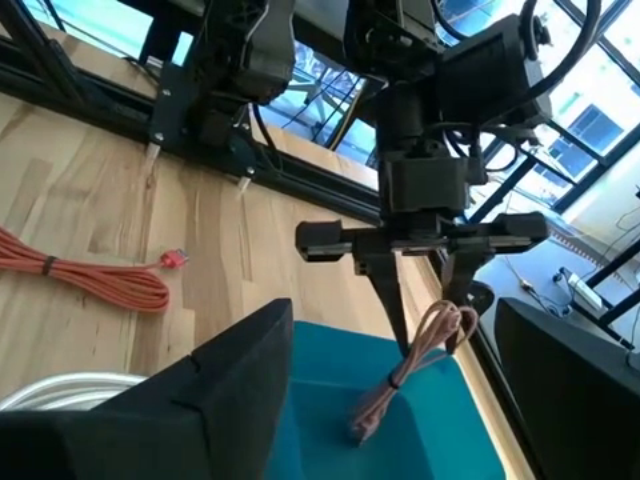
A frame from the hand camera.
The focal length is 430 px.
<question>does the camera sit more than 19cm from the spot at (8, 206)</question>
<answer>yes</answer>
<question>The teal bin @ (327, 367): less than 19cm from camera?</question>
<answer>no</answer>
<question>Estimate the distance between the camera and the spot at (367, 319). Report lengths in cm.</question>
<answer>48.4</answer>
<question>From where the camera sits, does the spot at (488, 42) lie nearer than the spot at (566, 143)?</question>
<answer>yes</answer>
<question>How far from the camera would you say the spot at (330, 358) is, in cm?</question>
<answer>35.9</answer>
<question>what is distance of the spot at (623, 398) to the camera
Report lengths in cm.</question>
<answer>5.8</answer>
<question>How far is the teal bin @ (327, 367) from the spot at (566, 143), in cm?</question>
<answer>496.7</answer>
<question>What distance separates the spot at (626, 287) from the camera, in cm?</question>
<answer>331.0</answer>
